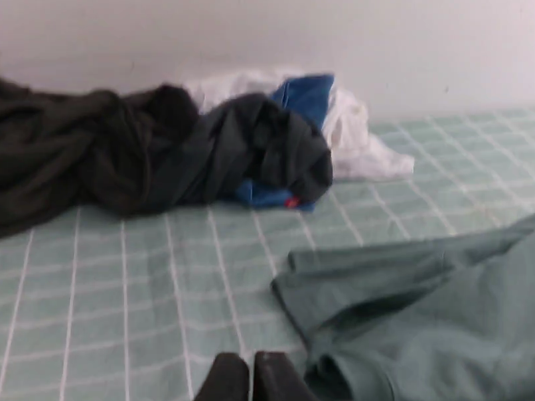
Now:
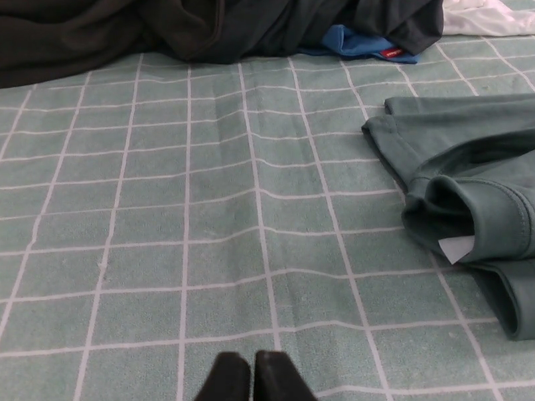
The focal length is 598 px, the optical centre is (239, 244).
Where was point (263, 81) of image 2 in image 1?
[187, 234]
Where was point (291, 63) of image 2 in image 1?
[210, 213]
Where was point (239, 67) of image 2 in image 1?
[166, 219]
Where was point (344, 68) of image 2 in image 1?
[254, 217]
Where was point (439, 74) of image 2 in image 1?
[332, 221]
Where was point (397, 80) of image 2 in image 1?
[298, 229]
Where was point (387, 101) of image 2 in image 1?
[290, 255]
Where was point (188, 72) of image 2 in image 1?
[122, 225]
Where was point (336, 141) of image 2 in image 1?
[250, 297]
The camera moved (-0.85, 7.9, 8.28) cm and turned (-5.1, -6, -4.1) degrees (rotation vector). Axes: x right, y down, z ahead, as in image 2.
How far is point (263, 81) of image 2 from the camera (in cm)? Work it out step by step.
In image 1: (187, 234)
Lens distortion: small
Without the rotation = (187, 234) rotated by (5.1, 6, 4.1) degrees = (252, 179)
Disparity in y = 179 - 81 = 98 px
Pixels from centre = 179 - 244 = -65 px
Depth = (focal length × move down - pixels from centre × move ahead) / disparity = (598 × 7.9 - (-65) × 8.28) / 98 = (4724.2 - (-538.2)) / 98 = 5262.4 / 98 = 53.7 cm
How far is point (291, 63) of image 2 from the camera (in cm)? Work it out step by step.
In image 1: (210, 213)
Lens distortion: small
Without the rotation = (210, 213) rotated by (5.1, 6, 4.1) degrees = (277, 159)
Disparity in y = 159 - 63 = 96 px
Pixels from centre = 159 - 244 = -85 px
Depth = (focal length × move down - pixels from centre × move ahead) / disparity = (598 × 7.9 - (-85) × 8.28) / 96 = (4724.2 - (-703.8)) / 96 = 5428 / 96 = 56.5 cm
